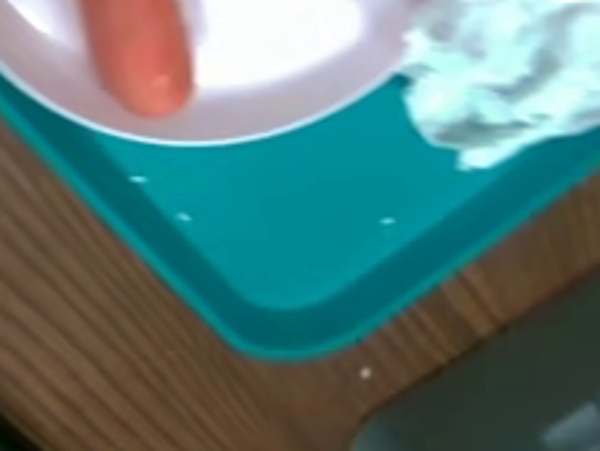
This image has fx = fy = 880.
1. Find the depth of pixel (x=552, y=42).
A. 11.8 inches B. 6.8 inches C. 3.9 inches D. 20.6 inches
A
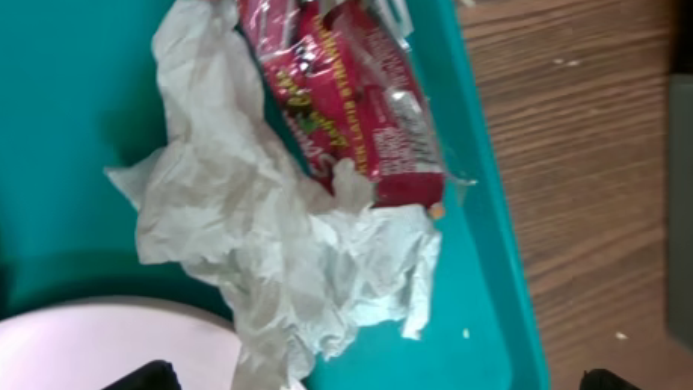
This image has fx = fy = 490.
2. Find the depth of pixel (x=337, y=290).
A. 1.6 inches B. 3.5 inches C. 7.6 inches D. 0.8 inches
C
